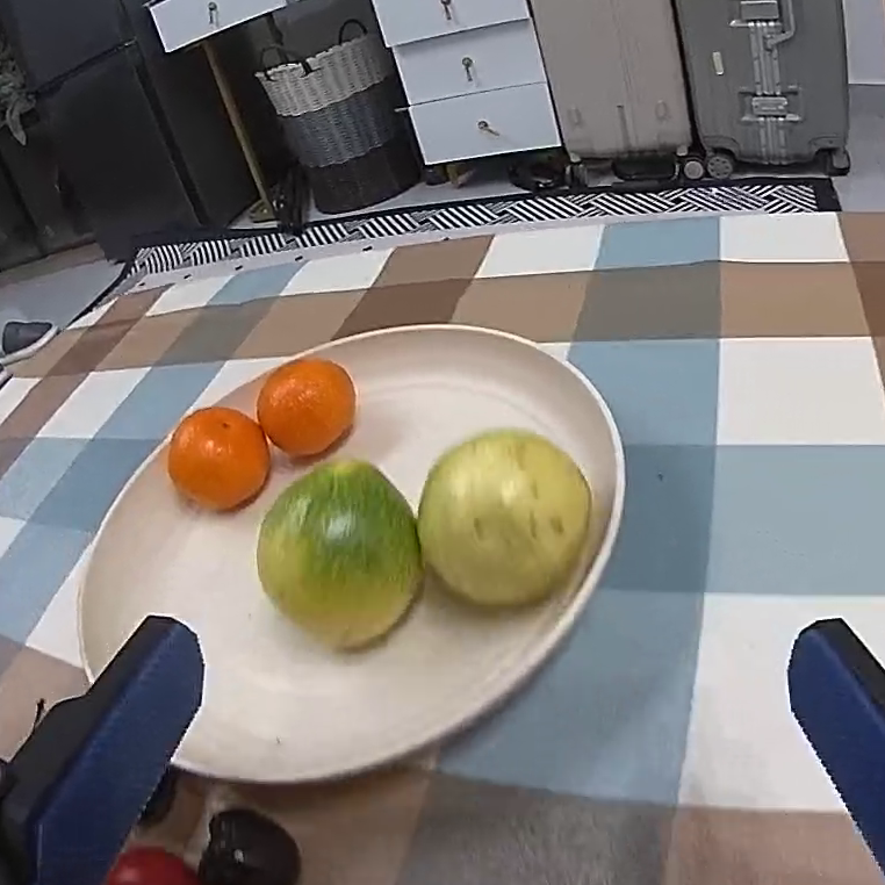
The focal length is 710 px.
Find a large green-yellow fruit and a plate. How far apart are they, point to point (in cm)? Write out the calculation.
Large green-yellow fruit: pixel (336, 546), depth ≈ 21.6 cm
Plate: pixel (290, 709), depth ≈ 21.9 cm
Difference across the image ≈ 6.0 cm
Depth difference = 21.9 − 21.6 = 0.3 cm
Distance = √(difference across the image² + depth difference²) = √(6.0² + 0.3²) = 6.0 cm
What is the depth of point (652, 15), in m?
1.409
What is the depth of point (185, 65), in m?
1.853
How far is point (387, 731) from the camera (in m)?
0.204
